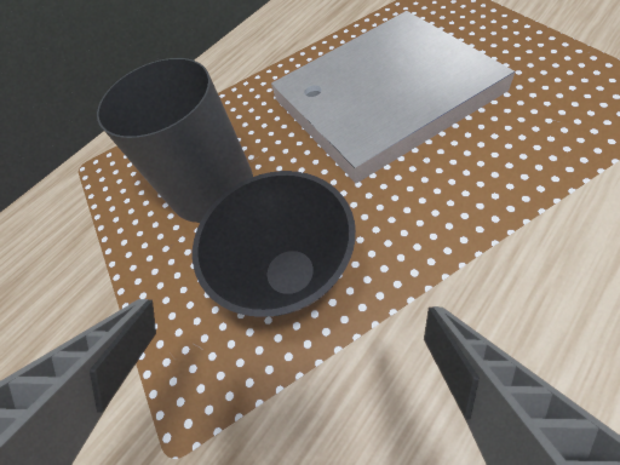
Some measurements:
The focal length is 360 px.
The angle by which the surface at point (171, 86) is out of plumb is 0°.
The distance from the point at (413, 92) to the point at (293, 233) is 17.0 cm.
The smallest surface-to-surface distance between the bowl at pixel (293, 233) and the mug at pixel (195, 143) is 2.9 cm.
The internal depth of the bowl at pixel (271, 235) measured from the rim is 5.4 cm.
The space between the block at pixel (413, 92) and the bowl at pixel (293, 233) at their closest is 5.4 cm.
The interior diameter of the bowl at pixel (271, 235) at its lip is 9.7 cm.
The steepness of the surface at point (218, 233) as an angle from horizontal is 65°.
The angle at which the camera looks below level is 57°.
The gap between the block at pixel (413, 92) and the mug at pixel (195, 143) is 6.4 cm.
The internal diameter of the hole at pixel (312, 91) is 1.7 cm.
